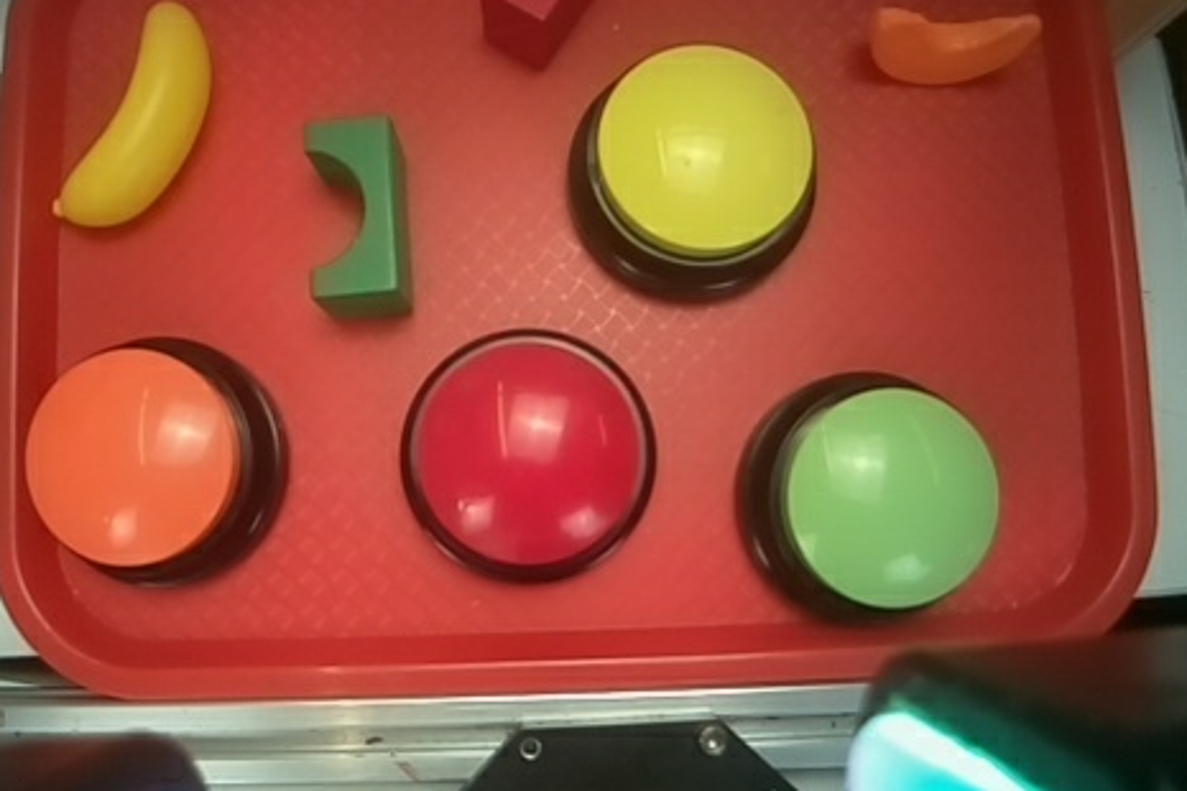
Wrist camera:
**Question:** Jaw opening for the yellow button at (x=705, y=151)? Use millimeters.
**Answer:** It measures about 77 mm.

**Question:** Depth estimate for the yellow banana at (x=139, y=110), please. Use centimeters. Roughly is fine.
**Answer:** Its depth is about 30 cm.

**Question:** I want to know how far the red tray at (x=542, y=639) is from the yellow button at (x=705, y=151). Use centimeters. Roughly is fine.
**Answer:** Roughly 18 cm.

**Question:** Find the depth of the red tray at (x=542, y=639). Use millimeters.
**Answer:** About 307 mm from the camera.

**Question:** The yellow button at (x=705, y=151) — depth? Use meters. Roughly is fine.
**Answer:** Its depth is about 0.28 m.

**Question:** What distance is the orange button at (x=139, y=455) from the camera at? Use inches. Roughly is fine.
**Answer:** Somewhere near 11 in.

